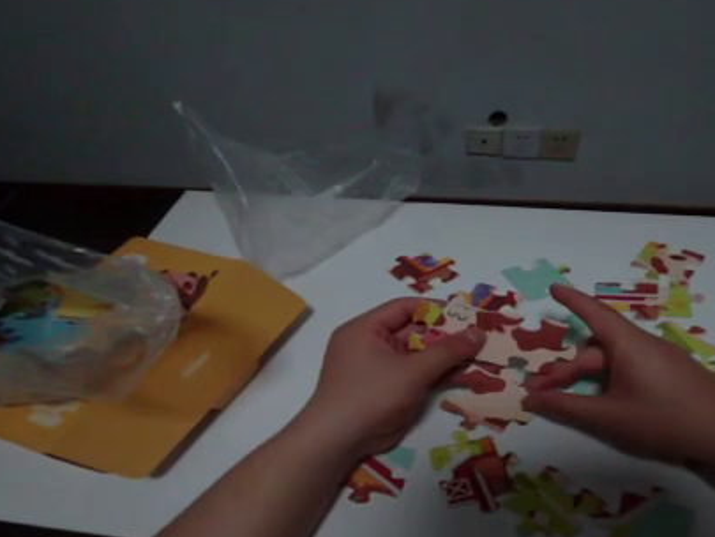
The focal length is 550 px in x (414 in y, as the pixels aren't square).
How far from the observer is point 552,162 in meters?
1.342

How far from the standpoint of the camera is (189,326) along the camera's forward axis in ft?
1.374

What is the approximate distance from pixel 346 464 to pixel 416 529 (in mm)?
71

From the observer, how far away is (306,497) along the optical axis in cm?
29.5

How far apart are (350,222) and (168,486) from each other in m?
0.338

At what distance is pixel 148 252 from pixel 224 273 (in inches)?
2.93

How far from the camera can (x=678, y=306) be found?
41.3 centimetres

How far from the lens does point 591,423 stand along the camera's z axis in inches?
12.13

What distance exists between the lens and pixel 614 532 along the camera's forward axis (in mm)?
275

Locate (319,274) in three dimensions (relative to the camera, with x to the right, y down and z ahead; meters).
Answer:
(-0.033, 0.010, 0.530)

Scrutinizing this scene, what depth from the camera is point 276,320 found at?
455 millimetres

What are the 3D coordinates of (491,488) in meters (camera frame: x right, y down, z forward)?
(0.085, 0.185, 0.316)

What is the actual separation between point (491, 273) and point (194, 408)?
28.0cm

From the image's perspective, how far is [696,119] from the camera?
120.7cm

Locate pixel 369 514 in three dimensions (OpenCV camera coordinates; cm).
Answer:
(0.4, 20.8, 32.2)

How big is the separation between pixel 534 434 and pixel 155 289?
0.850 ft

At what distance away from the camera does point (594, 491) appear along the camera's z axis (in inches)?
11.73

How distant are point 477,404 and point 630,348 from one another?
117mm
